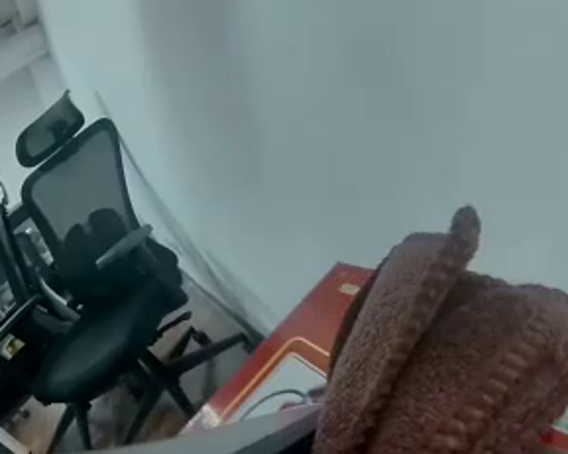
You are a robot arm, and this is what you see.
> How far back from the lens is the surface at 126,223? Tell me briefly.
I'd say 96.7 centimetres.
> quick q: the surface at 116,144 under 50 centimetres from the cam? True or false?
False.
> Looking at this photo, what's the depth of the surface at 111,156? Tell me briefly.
It's roughly 94.9 centimetres from the lens.
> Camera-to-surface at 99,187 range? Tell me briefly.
97.0 centimetres, roughly.
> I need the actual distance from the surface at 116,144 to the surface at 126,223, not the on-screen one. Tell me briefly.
It comes to 25.0 centimetres.
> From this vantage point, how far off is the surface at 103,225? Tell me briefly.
It's 96.1 centimetres away.
